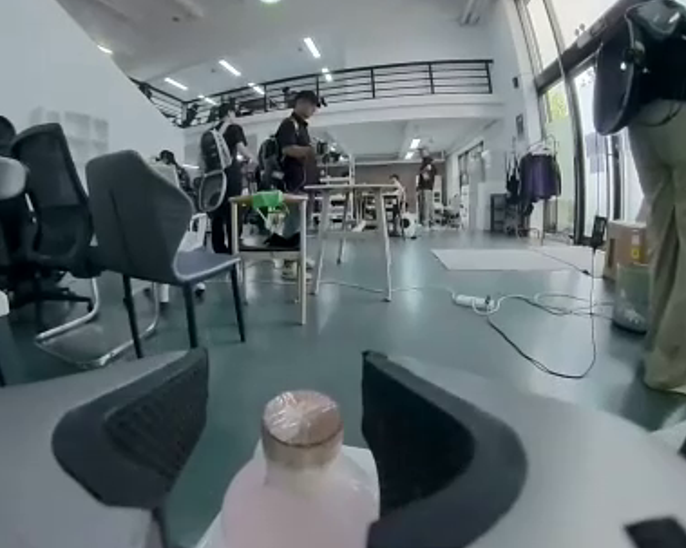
- What's the range from the camera to pixel [343, 286]?
- About 7.2 ft
- Looking at this photo, what's the depth of pixel [154, 145]?
- About 11.2 ft
- In this picture, how far from the camera is pixel [538, 203]?
- About 14.8 ft
